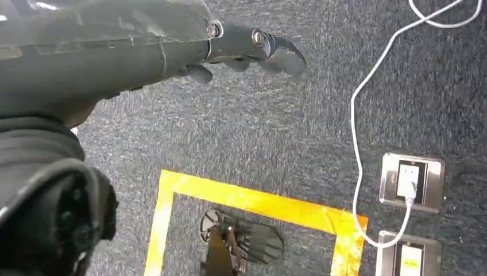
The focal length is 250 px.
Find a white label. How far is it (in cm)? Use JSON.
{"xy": [411, 258], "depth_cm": 51.2}
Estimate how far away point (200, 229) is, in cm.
68.9
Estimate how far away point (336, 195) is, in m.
0.58
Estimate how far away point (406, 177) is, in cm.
52.9
